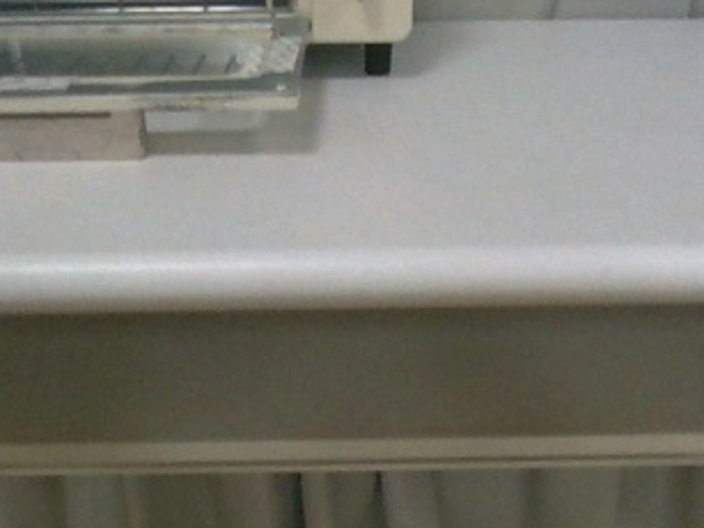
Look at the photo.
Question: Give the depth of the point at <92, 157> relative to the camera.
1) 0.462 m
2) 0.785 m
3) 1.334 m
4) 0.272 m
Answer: 1

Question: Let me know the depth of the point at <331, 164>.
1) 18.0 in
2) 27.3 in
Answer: 1

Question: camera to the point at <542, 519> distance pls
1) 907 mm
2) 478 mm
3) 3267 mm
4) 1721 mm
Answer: 1

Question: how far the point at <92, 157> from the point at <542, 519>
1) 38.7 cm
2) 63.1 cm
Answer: 2

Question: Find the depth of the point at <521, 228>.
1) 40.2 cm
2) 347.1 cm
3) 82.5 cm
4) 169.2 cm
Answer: 1

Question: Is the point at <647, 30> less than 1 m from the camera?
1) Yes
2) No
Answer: 1

